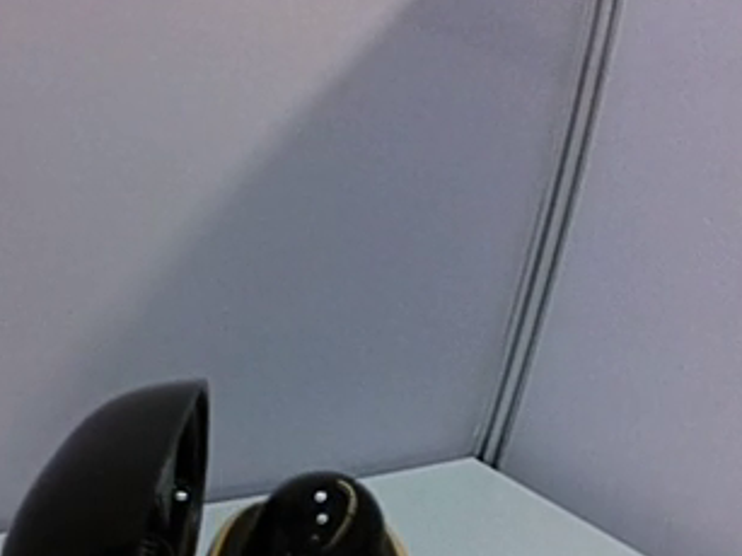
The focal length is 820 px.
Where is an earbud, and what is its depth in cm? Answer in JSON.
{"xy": [315, 540], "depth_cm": 7.6}
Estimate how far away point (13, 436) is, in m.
0.621
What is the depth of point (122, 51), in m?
0.569
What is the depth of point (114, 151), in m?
0.595
